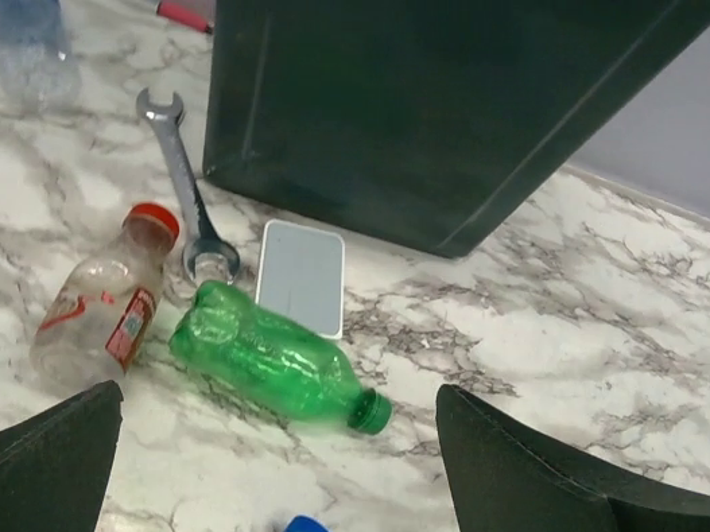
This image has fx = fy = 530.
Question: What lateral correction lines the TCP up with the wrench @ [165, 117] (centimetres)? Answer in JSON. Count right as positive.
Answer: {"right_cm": -12.0}

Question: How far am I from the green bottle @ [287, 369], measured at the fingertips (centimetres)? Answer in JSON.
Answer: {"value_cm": 19.4}

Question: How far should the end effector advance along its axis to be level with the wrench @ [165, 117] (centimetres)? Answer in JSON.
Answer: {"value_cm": 38.1}

